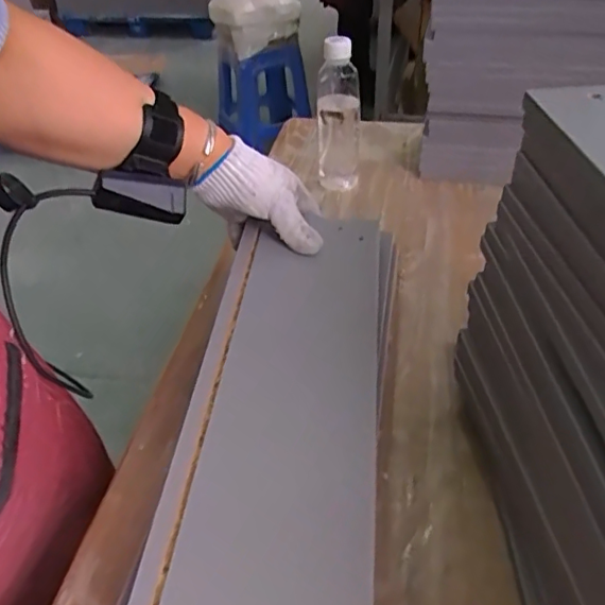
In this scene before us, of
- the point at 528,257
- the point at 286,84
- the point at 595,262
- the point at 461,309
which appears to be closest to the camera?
the point at 595,262

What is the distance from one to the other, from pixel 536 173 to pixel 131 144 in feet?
0.987

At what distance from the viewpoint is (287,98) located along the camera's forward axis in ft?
8.535

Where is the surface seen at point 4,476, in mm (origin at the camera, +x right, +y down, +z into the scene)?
(-180, 105, 357)

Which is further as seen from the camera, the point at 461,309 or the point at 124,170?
the point at 461,309

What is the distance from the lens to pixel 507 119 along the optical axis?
2.183ft

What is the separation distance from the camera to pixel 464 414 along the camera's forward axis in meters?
0.473

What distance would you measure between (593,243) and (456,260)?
349 mm

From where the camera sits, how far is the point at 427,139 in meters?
0.754

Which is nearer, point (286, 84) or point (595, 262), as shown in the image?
point (595, 262)

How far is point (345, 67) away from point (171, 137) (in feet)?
1.016

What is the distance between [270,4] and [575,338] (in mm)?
2158

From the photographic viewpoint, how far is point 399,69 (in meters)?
2.475

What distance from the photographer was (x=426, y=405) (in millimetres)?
495

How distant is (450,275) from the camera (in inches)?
25.40

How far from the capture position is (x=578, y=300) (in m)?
0.327

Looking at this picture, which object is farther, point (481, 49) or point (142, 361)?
point (142, 361)

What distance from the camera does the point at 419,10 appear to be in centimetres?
219.6

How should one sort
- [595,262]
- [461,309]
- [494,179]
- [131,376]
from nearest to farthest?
[595,262] < [461,309] < [494,179] < [131,376]

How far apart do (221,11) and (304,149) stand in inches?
69.60

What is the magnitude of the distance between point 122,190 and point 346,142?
380mm

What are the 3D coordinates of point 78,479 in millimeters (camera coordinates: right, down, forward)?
(-205, 162, 540)

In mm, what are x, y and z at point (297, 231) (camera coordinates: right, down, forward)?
(-4, -62, 522)
